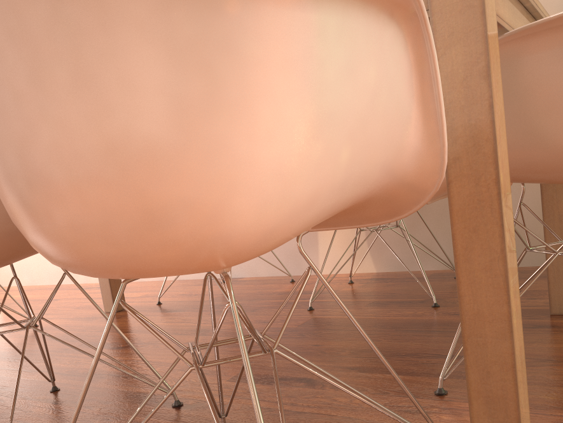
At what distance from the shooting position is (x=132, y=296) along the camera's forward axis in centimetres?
311

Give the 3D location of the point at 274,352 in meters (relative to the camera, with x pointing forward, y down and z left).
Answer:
(0.79, 0.20, 0.01)

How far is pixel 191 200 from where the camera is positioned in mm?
565

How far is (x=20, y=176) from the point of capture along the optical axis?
2.02 ft

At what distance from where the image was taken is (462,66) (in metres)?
0.82

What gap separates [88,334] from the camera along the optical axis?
2300 millimetres

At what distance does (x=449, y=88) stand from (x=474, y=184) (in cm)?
14

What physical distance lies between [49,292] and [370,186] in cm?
350

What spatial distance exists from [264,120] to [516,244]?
2.15 m

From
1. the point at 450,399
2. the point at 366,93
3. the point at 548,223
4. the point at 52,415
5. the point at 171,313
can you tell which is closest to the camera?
the point at 366,93

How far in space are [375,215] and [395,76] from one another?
0.25 meters

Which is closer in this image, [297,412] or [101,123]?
[101,123]

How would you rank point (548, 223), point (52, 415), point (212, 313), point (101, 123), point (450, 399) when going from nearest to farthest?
1. point (101, 123)
2. point (212, 313)
3. point (450, 399)
4. point (52, 415)
5. point (548, 223)

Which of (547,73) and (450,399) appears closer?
(547,73)

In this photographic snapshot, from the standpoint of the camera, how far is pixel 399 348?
5.11ft

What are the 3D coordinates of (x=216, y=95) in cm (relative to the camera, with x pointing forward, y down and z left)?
(54, -11, 6)

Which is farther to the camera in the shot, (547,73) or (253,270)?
(253,270)

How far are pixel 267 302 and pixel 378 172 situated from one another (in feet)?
5.67

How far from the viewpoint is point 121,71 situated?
0.53m

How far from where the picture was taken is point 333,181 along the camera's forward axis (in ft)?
2.20

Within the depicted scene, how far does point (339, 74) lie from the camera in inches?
24.6

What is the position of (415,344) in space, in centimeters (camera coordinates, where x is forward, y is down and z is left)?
(157, 38, -38)

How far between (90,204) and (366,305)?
167 cm
